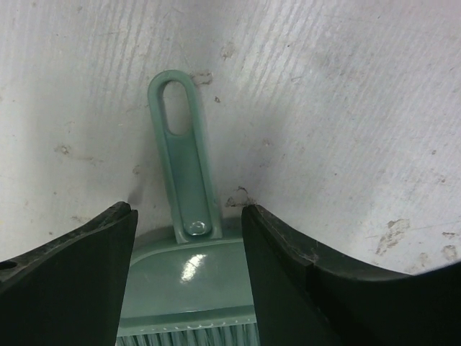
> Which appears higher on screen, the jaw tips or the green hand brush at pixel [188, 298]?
the jaw tips
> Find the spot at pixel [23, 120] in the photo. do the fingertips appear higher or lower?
lower
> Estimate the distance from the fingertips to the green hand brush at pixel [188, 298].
5.1 centimetres
